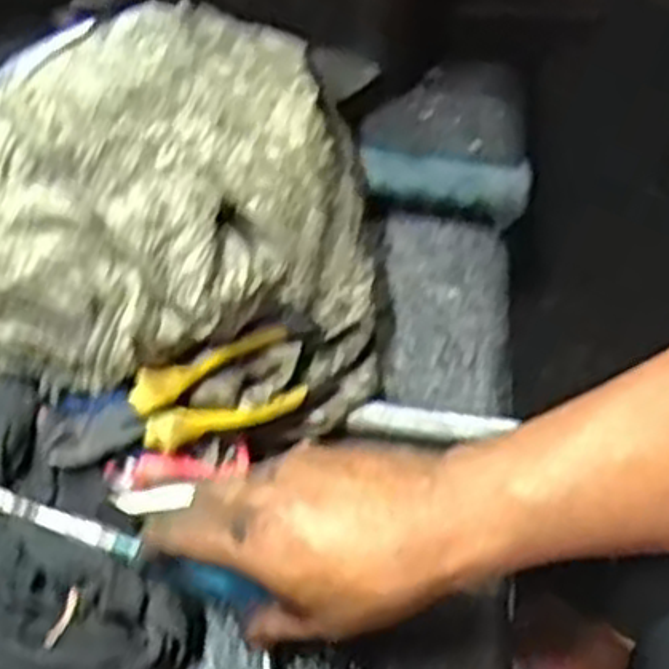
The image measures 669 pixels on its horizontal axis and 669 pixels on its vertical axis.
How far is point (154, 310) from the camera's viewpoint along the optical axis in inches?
22.45

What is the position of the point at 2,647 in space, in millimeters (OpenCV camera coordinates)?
(-163, 153, 529)

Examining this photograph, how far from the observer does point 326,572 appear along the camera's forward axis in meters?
0.488

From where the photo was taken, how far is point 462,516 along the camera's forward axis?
46.4 cm

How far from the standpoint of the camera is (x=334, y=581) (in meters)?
0.488

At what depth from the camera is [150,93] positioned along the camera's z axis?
606 mm

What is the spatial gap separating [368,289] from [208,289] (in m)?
0.113

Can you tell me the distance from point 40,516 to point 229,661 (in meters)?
0.130

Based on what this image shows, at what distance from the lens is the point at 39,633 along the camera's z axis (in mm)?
540

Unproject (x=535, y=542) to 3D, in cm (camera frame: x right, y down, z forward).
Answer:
(8.3, 8.6, 45.4)

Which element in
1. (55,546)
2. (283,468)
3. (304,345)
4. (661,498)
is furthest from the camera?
(304,345)

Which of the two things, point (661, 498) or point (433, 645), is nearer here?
point (661, 498)

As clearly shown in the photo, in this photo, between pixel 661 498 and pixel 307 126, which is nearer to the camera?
pixel 661 498

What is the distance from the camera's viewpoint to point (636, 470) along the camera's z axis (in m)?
0.431

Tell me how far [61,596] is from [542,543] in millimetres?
250

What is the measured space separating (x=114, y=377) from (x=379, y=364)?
156 mm

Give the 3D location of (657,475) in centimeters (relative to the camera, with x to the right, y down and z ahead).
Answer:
(12.5, 5.4, 42.7)

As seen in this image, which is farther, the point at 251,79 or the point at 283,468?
the point at 251,79

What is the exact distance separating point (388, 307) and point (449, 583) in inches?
9.07

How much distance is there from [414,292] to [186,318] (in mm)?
167

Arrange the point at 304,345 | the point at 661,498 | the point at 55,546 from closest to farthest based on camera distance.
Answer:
1. the point at 661,498
2. the point at 55,546
3. the point at 304,345

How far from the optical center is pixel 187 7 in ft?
2.141

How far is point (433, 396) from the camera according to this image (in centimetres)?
65.2
